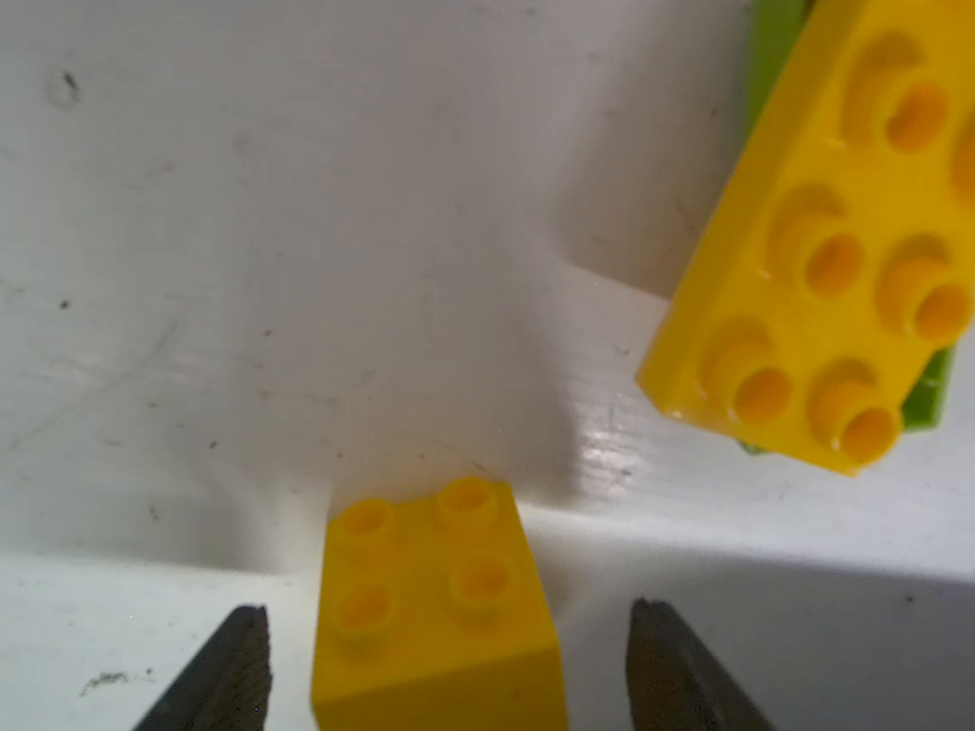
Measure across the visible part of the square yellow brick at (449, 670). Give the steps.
Actual span ≈ 3.2 cm
Edges: (312, 687), (560, 657)
Apparent span = √((560 - 312)² + (687 - 657)²) = 250 px
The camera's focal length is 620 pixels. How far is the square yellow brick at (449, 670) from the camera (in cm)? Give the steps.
Distance = focal length × actual span / apparent span = 620 × 3.2 / 250 = 7.9 cm
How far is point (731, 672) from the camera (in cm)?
12.9
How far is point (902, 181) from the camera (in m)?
0.072
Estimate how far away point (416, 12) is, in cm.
8.1
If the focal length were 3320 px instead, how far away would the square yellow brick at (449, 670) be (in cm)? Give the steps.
Distance = focal length × actual span / apparent span = 3320 × 3.2 / 250 = 42.5 cm
